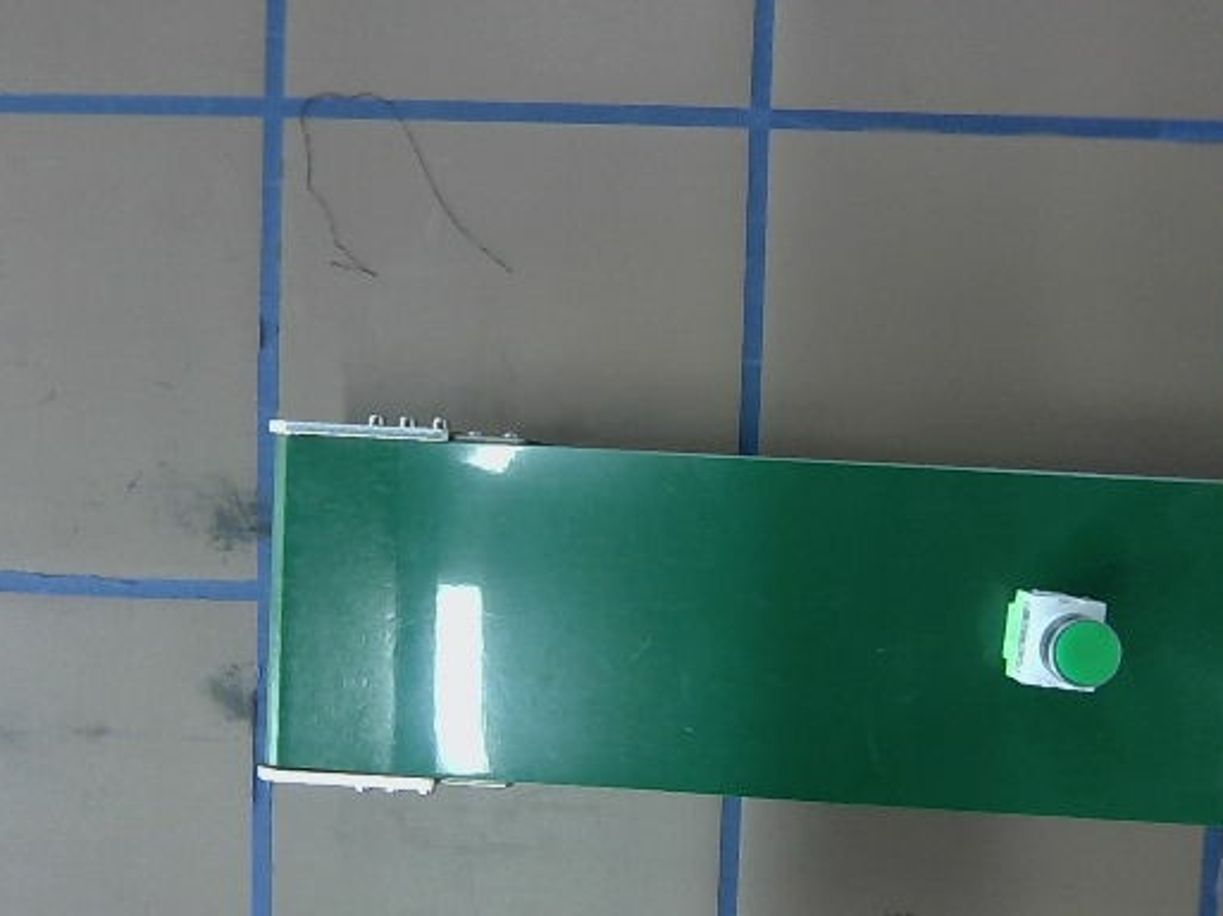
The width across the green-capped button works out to 26 millimetres.
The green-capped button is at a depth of 421 millimetres.
